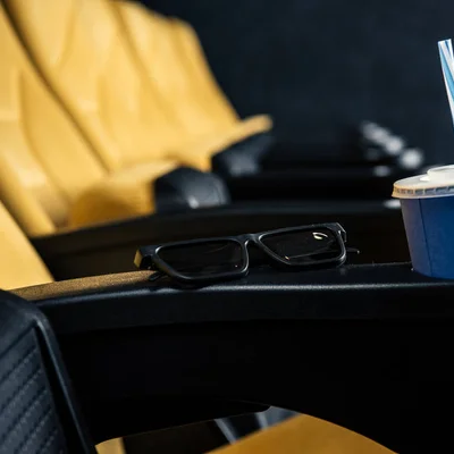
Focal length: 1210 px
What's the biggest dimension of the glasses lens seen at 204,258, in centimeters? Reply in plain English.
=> In real life, the glasses lens seen at 204,258 is about 5.6 cm long.
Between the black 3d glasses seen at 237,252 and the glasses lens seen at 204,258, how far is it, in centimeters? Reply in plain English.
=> The estimated distance from the black 3d glasses seen at 237,252 to the glasses lens seen at 204,258 is 2.3 cm.
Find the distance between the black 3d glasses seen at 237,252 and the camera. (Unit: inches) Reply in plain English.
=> The camera sees the black 3d glasses seen at 237,252 at a depth of 32.4 in.
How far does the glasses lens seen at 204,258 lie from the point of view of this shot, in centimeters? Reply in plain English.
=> From where the picture was taken, the glasses lens seen at 204,258 is about 81.4 cm away.
